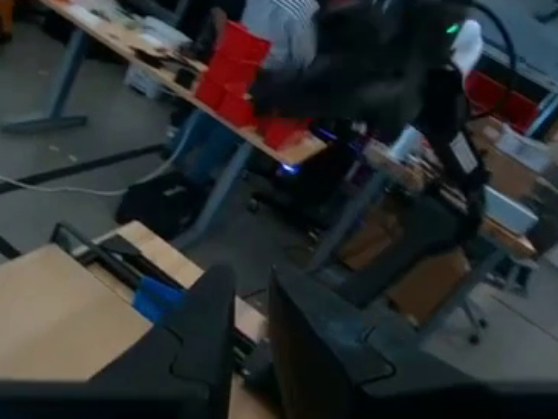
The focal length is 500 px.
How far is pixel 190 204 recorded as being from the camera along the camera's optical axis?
9.199ft

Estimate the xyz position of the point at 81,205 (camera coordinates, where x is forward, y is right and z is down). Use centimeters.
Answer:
(257.8, -107.4, -2.0)

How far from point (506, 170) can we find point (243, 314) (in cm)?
205.8

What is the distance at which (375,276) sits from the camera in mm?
764

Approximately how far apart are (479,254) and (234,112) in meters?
1.313

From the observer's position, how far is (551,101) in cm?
487.0

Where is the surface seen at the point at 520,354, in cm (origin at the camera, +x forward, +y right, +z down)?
(409.7, 183.9, 111.3)

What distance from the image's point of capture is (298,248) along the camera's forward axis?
3518 mm

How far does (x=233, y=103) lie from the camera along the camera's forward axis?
2270 mm

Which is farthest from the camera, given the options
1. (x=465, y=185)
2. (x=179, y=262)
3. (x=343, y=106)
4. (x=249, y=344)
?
(x=179, y=262)

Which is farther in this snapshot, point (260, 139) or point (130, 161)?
point (130, 161)

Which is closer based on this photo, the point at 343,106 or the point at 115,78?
the point at 343,106

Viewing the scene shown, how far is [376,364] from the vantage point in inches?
2.58

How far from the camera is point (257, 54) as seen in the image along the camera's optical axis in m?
2.347

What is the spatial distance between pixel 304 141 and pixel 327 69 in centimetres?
232.3

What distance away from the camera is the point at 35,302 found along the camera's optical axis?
1.572 ft

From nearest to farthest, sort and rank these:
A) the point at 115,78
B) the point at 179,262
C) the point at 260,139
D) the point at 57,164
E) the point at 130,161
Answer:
the point at 179,262, the point at 260,139, the point at 57,164, the point at 130,161, the point at 115,78

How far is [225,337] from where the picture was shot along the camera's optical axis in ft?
0.242

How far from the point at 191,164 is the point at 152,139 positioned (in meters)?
0.788

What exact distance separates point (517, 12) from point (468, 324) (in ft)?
9.994

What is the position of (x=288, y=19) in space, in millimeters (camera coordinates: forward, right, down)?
(2937, 47, -1125)

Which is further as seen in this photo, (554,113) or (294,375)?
(554,113)

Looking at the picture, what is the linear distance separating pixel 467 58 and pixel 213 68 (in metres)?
1.101
